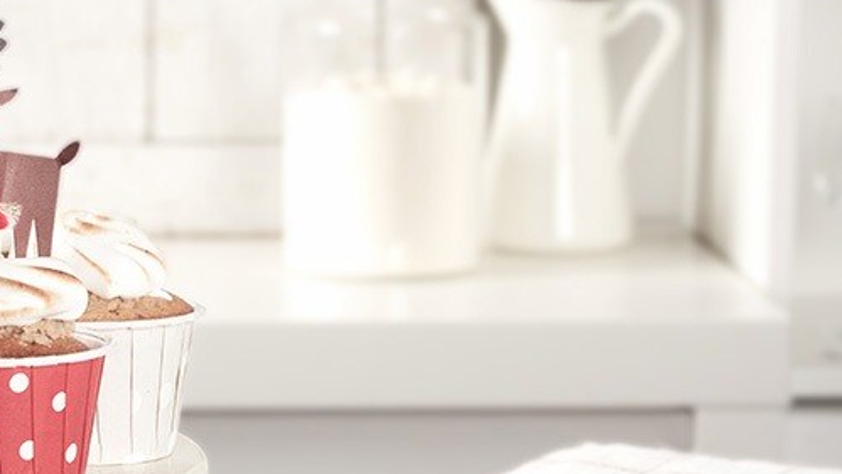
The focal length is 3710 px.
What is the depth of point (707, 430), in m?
1.799
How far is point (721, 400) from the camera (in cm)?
179.1
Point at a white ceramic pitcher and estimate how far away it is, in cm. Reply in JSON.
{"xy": [564, 117], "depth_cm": 205.2}
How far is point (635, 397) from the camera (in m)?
1.789
